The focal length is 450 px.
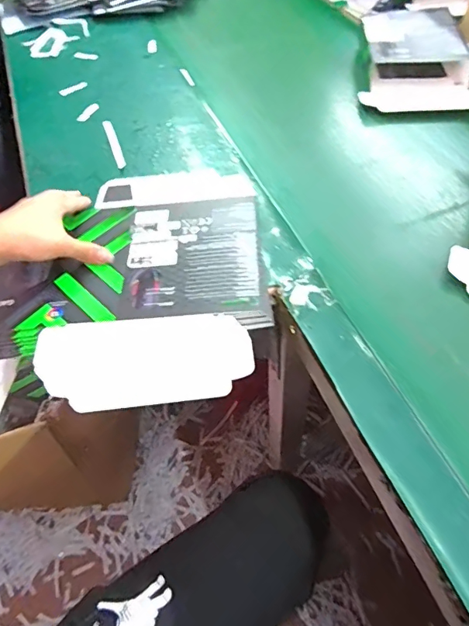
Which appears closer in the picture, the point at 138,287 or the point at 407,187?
the point at 138,287

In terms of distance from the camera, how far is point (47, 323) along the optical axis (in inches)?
19.60

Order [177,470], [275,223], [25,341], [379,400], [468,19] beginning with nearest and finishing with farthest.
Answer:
[379,400], [25,341], [275,223], [468,19], [177,470]

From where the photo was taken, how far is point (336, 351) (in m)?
0.47

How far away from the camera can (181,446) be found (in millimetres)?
1214

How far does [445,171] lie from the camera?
2.042ft

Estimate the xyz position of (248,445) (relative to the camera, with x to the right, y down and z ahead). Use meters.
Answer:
(0.037, 0.342, 1.206)

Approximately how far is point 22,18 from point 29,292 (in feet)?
2.80

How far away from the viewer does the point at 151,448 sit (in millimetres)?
1202

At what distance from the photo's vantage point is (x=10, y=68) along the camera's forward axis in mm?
909

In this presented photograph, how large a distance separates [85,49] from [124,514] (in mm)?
1045

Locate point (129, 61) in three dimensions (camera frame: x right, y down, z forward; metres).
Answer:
(-0.204, -0.491, 0.860)

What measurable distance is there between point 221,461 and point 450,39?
1044mm

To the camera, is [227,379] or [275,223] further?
[275,223]

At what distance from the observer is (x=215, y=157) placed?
2.189ft

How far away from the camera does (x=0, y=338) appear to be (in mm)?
495

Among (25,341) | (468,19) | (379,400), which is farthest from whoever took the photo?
(468,19)

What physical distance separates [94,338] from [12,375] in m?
0.68

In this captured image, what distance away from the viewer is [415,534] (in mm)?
376

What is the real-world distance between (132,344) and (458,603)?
0.35 meters

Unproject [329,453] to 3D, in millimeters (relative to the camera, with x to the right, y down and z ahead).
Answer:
(237, 347, 1151)

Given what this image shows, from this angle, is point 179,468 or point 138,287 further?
point 179,468

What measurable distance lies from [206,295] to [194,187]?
0.19 m
